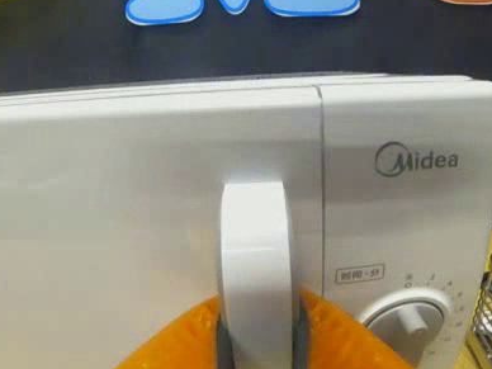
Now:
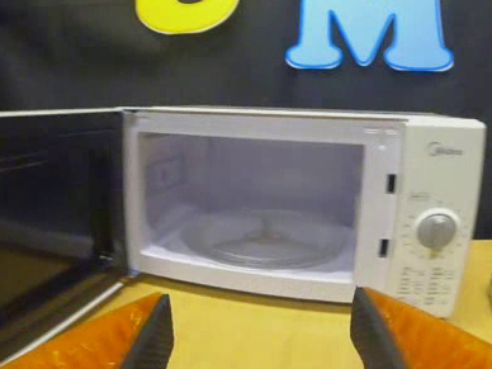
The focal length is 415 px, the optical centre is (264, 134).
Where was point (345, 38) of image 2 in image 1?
out of view
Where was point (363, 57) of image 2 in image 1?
[233, 2]
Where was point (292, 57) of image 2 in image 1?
[134, 11]
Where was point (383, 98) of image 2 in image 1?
[264, 55]
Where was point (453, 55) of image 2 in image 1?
out of view
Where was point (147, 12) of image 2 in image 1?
out of view
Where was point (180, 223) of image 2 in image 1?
out of view
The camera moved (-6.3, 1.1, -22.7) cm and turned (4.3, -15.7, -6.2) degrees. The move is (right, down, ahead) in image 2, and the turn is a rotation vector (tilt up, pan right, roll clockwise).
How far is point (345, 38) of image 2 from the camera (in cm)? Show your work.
In image 1: out of view, so can't triangulate
Depth ≈ 78.7 cm
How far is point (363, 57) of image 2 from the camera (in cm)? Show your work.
In image 1: (233, 2)
Lens distortion: too large to triangulate
Depth ≈ 77.8 cm
